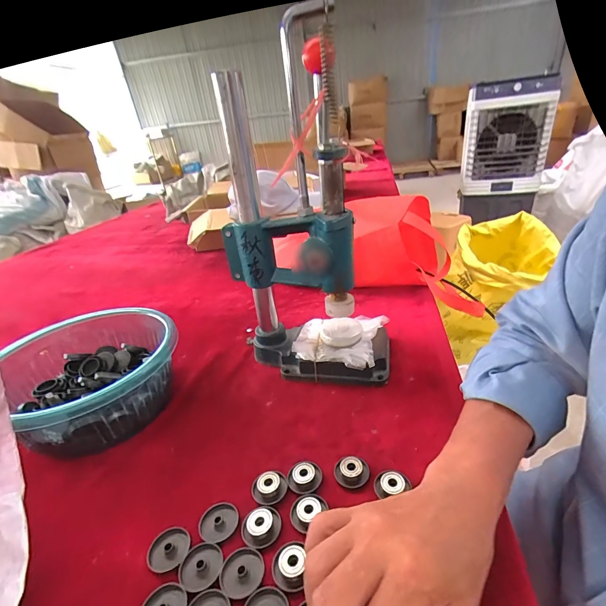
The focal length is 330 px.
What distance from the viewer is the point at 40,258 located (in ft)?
3.451

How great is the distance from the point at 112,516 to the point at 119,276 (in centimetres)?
70.7

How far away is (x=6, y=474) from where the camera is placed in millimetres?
279

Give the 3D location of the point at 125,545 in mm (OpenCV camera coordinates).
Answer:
(-153, 209, 284)

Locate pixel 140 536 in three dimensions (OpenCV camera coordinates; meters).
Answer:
(-0.142, 0.205, 0.288)

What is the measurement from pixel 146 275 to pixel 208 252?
0.613 ft

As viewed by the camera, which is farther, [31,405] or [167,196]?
[167,196]

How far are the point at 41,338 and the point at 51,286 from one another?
1.553 ft

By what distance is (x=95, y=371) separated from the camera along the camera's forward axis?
437 mm

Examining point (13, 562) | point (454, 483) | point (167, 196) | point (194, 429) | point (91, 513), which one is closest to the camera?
point (454, 483)

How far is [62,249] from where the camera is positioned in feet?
3.726

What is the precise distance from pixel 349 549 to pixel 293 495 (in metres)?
0.107

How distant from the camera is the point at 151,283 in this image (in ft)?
2.706

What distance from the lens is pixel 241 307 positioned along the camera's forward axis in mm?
663

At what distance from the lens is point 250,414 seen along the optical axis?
0.405 metres

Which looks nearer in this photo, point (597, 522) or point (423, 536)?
point (423, 536)

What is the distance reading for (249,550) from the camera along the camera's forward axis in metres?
0.264

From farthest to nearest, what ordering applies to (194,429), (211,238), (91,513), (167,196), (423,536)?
(167,196) → (211,238) → (194,429) → (91,513) → (423,536)

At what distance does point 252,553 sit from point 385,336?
0.310 metres

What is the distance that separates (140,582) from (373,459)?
0.722ft

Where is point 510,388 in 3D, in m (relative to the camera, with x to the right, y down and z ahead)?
(0.191, 0.079, 0.295)

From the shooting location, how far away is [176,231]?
120.4cm

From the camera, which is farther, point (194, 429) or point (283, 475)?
point (194, 429)
